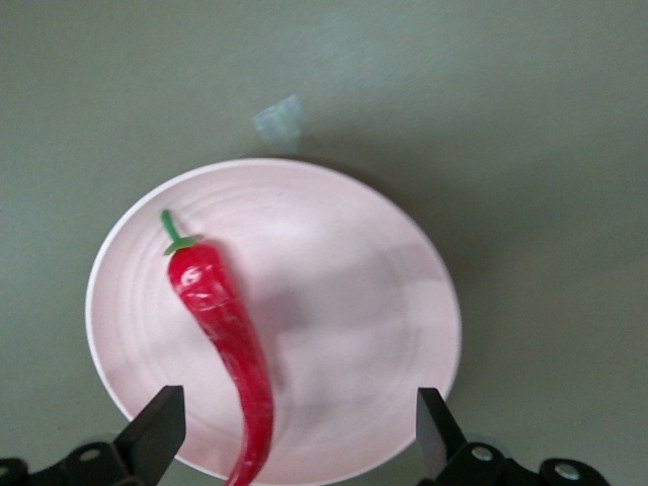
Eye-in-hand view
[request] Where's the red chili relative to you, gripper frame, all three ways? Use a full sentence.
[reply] To land the fingertips on the red chili, translate the gripper 5.3 cm left, 4.0 cm up and 4.2 cm forward.
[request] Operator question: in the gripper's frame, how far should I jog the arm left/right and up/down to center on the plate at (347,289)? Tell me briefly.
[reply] Go 2.1 cm right and 3.5 cm up.
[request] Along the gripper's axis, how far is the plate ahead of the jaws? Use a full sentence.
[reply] In the pointing direction, the distance still to close between the jaws and the plate is 5.2 cm.
